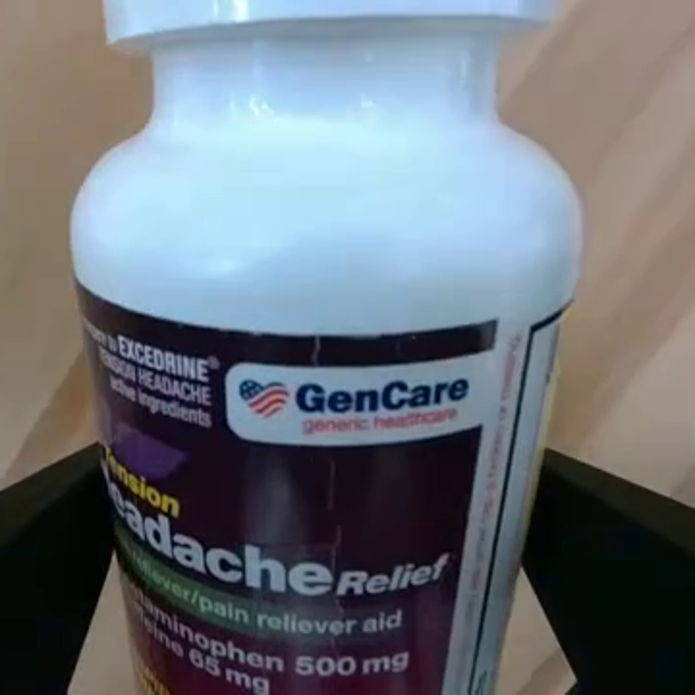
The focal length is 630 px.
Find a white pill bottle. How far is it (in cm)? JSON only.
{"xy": [327, 224], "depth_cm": 5.8}
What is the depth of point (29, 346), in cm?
10.1
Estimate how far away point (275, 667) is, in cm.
7.4
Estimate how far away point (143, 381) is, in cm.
6.7
